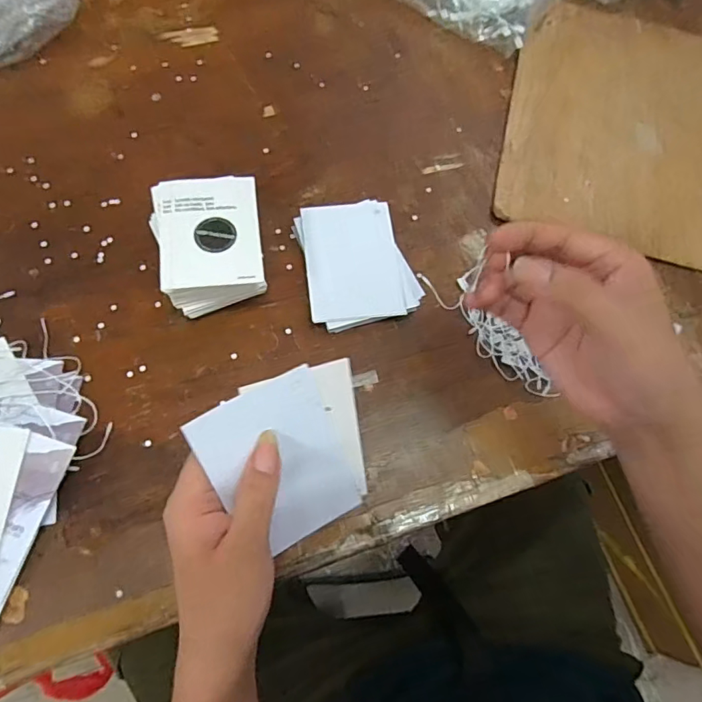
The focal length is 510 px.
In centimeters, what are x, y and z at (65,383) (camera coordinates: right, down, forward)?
(-20.1, 2.2, 34.9)

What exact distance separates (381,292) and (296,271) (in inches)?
2.79

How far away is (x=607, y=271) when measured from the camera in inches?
10.28

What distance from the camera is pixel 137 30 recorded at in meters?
0.468

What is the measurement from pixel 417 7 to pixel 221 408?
1.518 ft

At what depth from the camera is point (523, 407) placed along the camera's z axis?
1.249 ft

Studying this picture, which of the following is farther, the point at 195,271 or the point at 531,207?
the point at 531,207

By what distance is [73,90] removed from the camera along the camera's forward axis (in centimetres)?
43.8

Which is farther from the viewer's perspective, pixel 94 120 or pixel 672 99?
pixel 672 99

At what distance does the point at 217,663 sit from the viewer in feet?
0.830

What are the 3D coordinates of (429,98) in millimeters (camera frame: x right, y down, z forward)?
(73, -236, 468)

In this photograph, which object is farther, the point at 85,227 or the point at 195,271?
the point at 85,227

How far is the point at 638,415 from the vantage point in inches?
10.56

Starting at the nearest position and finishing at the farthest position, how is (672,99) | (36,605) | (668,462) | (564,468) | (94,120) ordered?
(668,462) → (36,605) → (564,468) → (94,120) → (672,99)

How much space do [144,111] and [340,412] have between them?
0.343 m

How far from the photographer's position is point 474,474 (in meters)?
0.362

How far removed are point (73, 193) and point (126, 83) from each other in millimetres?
123

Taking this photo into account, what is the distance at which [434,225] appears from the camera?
0.427 metres

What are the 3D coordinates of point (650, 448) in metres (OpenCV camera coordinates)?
(0.160, 0.052, 0.282)

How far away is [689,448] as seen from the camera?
0.886 feet

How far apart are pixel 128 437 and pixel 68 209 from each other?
200 millimetres

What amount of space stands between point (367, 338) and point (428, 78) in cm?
27.1

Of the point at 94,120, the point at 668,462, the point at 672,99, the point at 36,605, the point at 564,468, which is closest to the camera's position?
the point at 668,462
